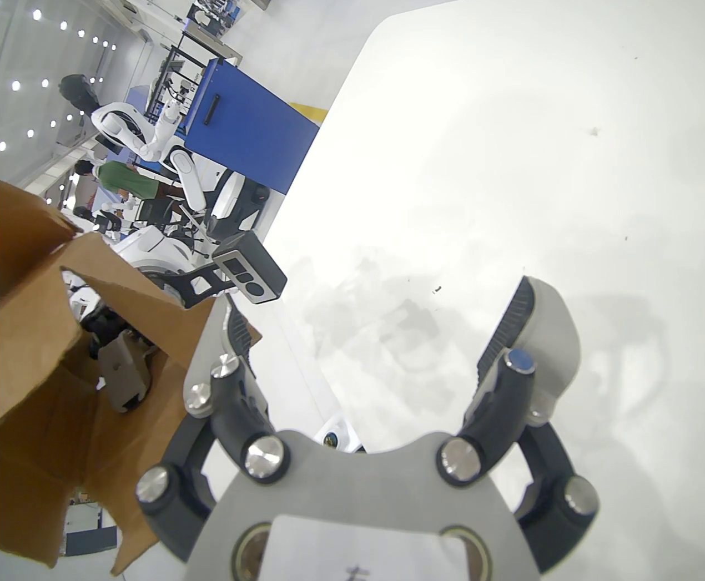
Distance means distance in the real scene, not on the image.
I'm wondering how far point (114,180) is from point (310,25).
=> I get 9 feet.
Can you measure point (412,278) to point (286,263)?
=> About 1 foot.
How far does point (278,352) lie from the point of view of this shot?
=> That's 6 feet.
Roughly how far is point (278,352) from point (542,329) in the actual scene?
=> Approximately 6 feet.
